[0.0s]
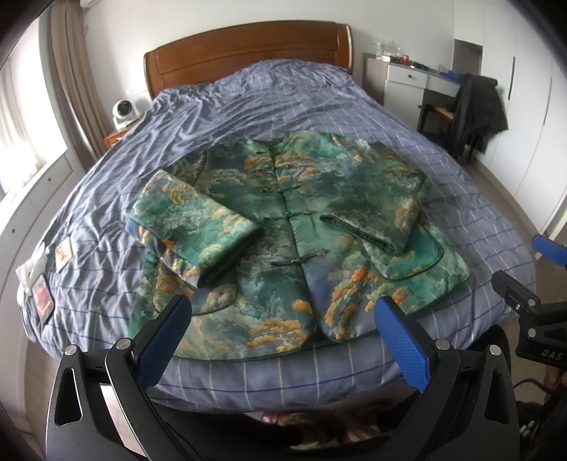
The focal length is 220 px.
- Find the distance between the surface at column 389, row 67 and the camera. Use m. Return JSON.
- {"answer_m": 1.197}
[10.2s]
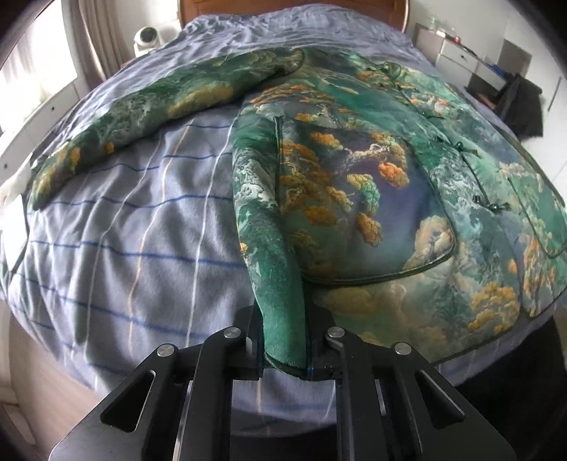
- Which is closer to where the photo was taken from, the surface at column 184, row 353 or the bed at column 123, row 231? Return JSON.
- {"answer": "surface at column 184, row 353"}
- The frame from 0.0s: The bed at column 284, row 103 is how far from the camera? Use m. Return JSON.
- {"answer_m": 1.003}
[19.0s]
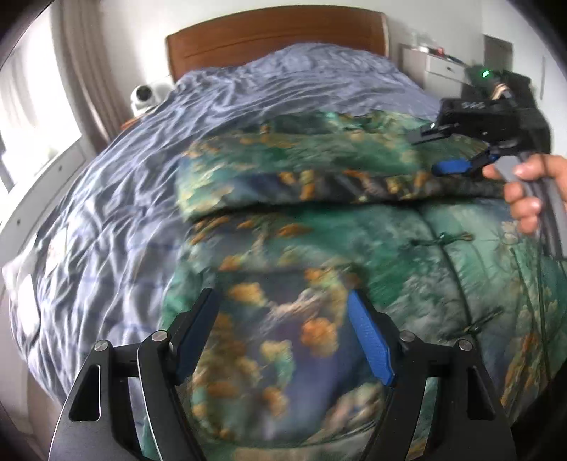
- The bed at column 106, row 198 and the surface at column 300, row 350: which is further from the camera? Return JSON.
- {"answer": "bed at column 106, row 198"}
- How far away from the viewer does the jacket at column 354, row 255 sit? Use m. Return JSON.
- {"answer_m": 0.181}
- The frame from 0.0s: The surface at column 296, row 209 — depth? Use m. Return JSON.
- {"answer_m": 0.396}
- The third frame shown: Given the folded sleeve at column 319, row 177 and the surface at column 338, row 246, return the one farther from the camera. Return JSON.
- {"answer": "folded sleeve at column 319, row 177"}
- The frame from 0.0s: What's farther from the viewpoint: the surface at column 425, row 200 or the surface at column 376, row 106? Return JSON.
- {"answer": "surface at column 376, row 106"}
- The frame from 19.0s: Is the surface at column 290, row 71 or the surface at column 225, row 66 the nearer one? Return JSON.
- {"answer": "surface at column 290, row 71"}
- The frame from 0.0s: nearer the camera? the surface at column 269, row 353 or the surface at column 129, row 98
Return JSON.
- {"answer": "surface at column 269, row 353"}
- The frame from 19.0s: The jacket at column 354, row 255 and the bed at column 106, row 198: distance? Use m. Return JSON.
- {"answer_m": 0.481}
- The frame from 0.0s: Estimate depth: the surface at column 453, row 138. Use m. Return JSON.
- {"answer_m": 1.341}
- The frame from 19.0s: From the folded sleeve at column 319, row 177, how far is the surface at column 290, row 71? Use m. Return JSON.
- {"answer_m": 1.270}
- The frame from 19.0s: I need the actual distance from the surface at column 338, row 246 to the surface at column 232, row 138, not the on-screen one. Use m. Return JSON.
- {"answer_m": 0.233}
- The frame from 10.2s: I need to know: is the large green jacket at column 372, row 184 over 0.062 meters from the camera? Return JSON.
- {"answer": true}
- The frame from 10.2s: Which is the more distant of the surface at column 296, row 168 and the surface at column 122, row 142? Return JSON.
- {"answer": "surface at column 122, row 142"}
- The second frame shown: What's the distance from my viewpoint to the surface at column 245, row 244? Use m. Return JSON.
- {"answer_m": 0.110}
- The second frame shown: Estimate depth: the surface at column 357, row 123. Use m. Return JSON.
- {"answer_m": 0.188}
